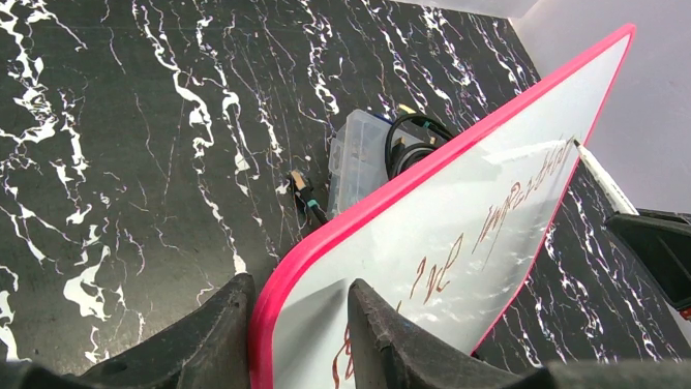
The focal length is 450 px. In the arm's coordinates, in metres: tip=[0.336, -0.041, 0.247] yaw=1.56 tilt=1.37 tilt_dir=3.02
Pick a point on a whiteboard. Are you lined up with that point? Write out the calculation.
Whiteboard: at (441, 238)
Where the gripper would land if lowered straight down: (299, 283)
Gap right in the image ≈ 0.081 m
Gap up in the image ≈ 0.040 m
Image right, in the arm's axes = (cos(yaw), sin(yaw)) = (cos(1.56), sin(1.56)) = (0.011, 1.000)
Image up, in the arm's axes = (-sin(yaw), cos(yaw)) = (-1.000, 0.011)
Move = gap right × image right + gap up × image up = 0.081 × (0.011, 1.000) + 0.040 × (-1.000, 0.011) = (-0.039, 0.081) m
New position = tip + move = (0.336, -0.041) + (-0.039, 0.081) = (0.297, 0.040) m
Length of the move = √((-0.039)² + 0.081²) = 0.090 m
Lined up (within 0.02 m)? 0.090 ≥ 0.02, so no
